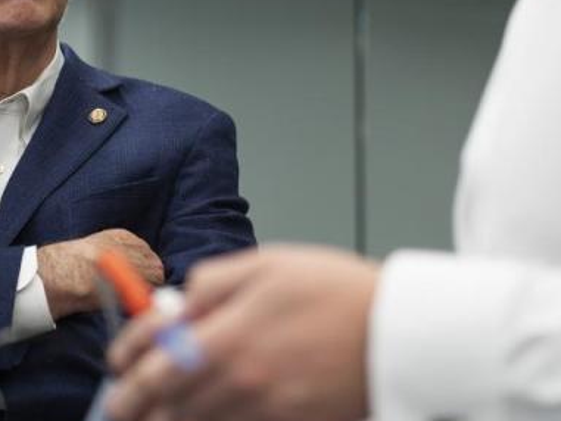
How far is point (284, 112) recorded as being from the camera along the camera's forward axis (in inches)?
207

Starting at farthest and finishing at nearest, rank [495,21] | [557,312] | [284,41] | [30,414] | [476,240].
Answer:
[284,41]
[495,21]
[30,414]
[476,240]
[557,312]

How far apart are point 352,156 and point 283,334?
156 inches

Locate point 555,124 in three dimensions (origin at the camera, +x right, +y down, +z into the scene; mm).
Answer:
(173, -54, 1103)

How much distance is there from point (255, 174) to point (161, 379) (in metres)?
4.27

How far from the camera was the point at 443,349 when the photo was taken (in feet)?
3.22

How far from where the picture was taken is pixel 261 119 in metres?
5.37

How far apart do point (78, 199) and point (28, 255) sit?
150 mm

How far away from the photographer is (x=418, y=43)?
465 centimetres

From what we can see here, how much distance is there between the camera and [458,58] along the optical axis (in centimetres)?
448

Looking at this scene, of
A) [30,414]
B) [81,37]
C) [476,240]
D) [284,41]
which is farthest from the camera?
[81,37]

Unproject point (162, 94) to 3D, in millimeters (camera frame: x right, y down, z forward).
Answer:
(-183, -180, 2700)

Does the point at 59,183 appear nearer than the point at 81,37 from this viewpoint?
Yes

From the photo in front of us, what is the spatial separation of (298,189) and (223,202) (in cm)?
255

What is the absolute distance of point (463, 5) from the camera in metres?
4.45

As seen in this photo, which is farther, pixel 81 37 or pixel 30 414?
pixel 81 37

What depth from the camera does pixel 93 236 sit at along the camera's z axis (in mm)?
2427

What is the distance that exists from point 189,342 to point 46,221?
1.54m

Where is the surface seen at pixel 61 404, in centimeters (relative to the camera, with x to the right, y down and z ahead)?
(-29, 26, 233)

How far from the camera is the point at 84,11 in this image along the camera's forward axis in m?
6.84

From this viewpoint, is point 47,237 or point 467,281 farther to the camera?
point 47,237

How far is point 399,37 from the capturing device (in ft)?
15.6

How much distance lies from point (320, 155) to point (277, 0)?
595mm
